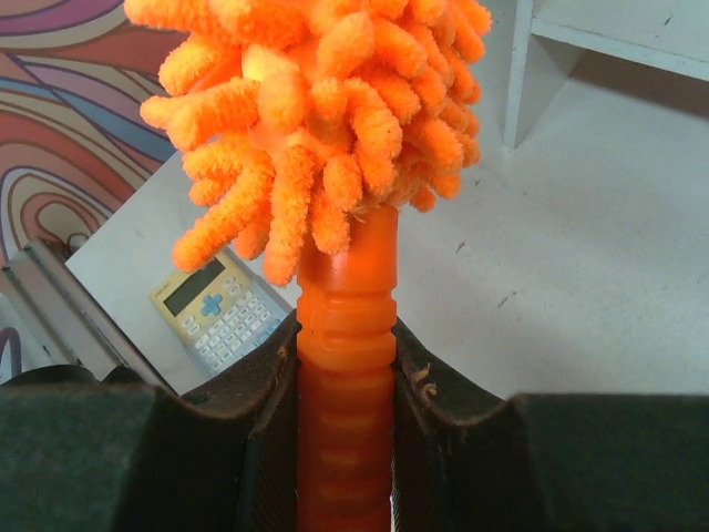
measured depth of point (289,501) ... 93 mm
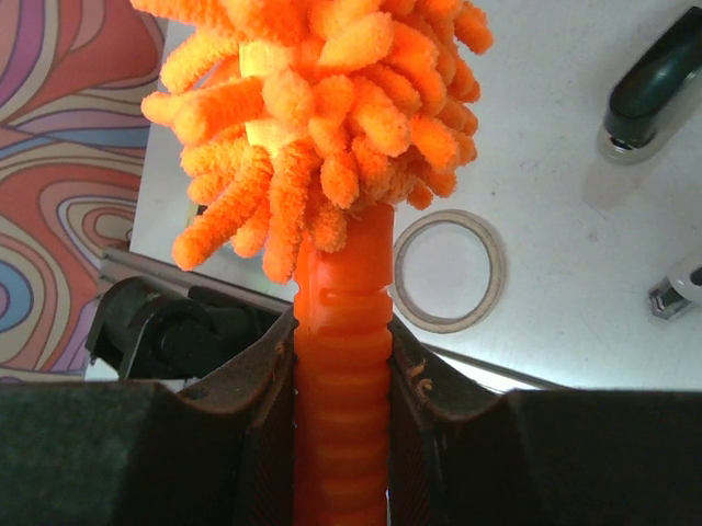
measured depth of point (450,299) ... 335 mm
